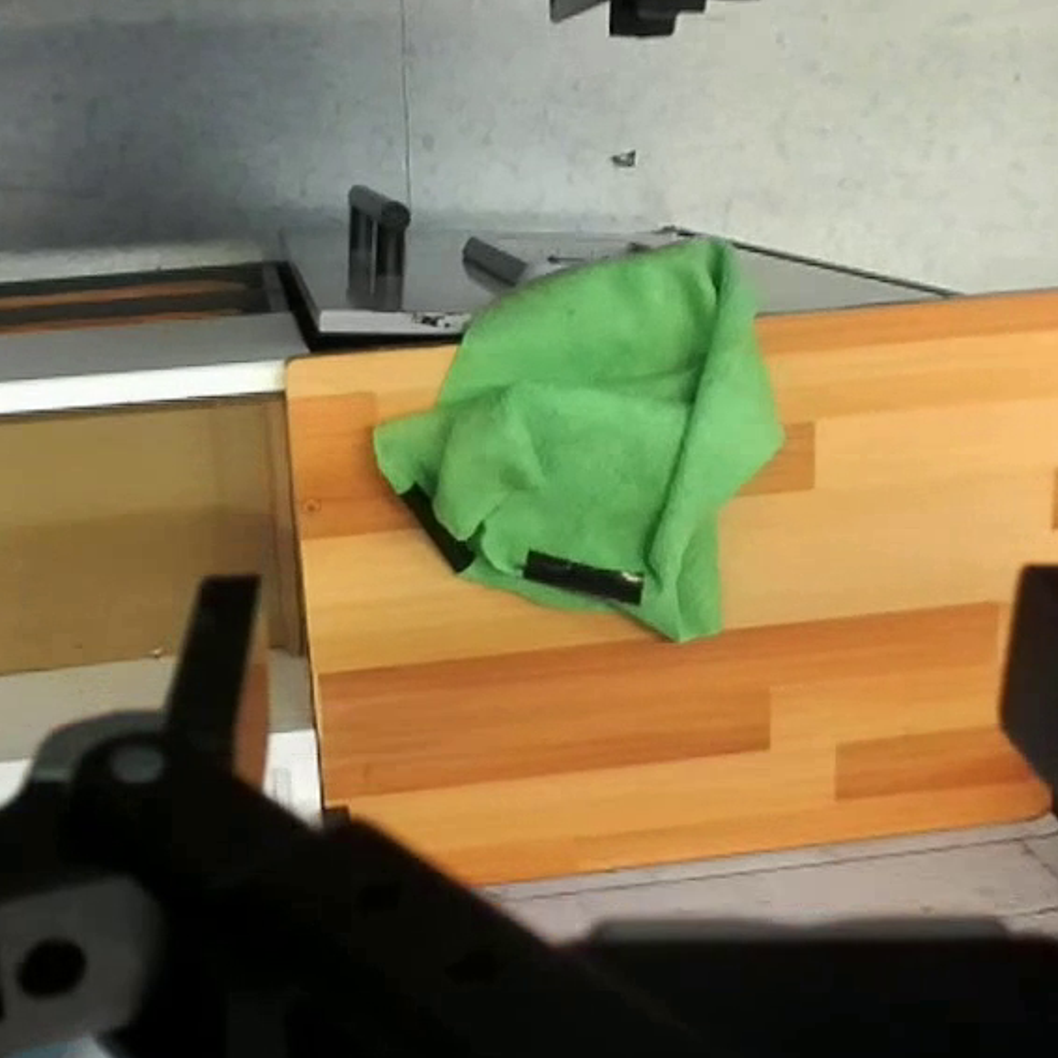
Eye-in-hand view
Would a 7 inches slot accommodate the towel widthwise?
Yes.

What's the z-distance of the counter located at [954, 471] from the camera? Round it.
23 inches.

